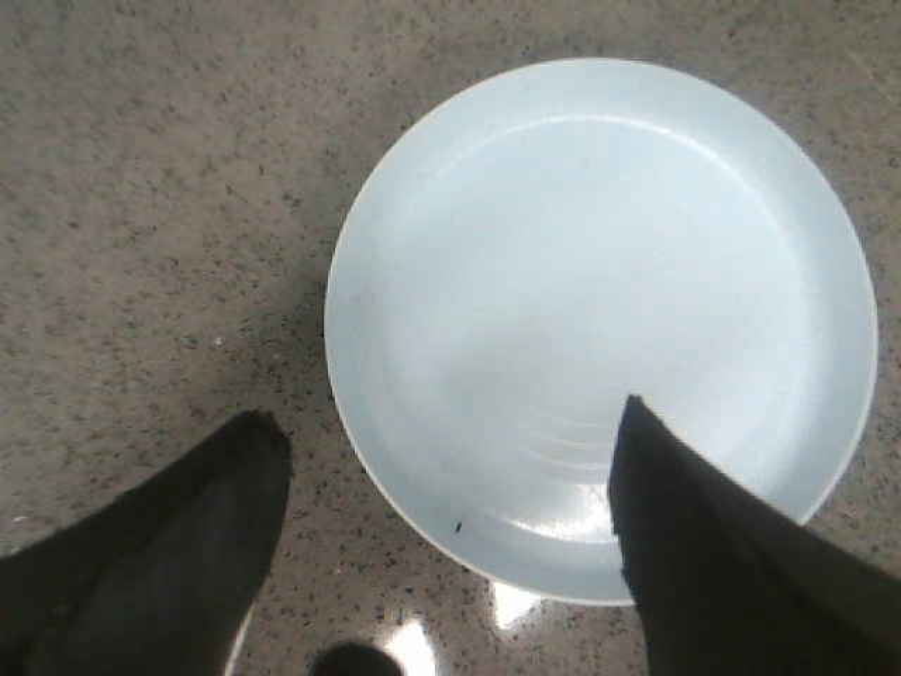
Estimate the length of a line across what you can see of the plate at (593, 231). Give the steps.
Physical size ≈ 18.3 cm
Edge pixels: (351, 437), (842, 208)
Apparent size = √((842 − 351)² + (437 − 208)²) = 542 px
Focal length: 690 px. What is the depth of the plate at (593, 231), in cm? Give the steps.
Distance from the camera = focal length × physical size / apparent size = 690 × 18.3 / 542 = 23.3 cm
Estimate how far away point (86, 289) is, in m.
0.247
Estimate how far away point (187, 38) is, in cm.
26.2
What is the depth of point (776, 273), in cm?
24.9
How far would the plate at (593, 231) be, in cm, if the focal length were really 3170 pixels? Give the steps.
Distance from the camera = focal length × physical size / apparent size = 3170 × 18.3 / 542 = 107.0 cm
